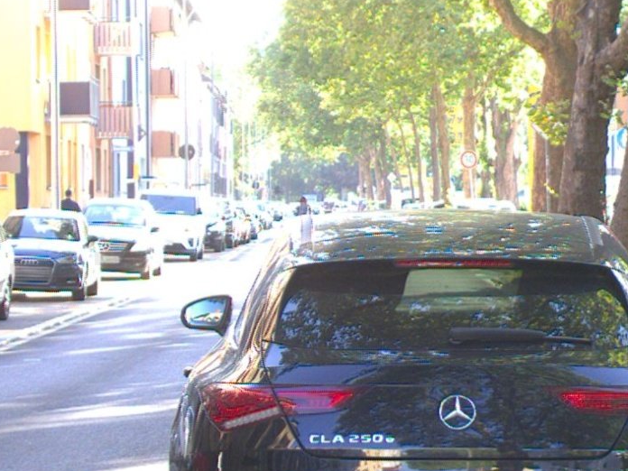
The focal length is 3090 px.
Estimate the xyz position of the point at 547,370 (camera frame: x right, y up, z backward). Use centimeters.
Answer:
(67, -39, -886)

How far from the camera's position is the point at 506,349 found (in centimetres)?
894

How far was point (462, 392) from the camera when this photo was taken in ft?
29.1

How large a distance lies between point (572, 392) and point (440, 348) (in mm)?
405

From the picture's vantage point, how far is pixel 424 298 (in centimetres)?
922

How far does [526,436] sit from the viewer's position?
28.9 feet

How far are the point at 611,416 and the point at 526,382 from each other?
27 cm

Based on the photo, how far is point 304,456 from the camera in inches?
350

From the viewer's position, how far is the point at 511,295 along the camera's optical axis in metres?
9.26

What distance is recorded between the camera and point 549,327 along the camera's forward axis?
903cm

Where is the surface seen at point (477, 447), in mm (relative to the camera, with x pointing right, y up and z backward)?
(467, -598, -8803)

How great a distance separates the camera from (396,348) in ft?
29.4

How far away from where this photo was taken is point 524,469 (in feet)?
28.8

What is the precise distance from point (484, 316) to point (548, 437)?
52cm

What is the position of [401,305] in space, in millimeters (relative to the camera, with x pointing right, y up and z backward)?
(264, -210, -9258)
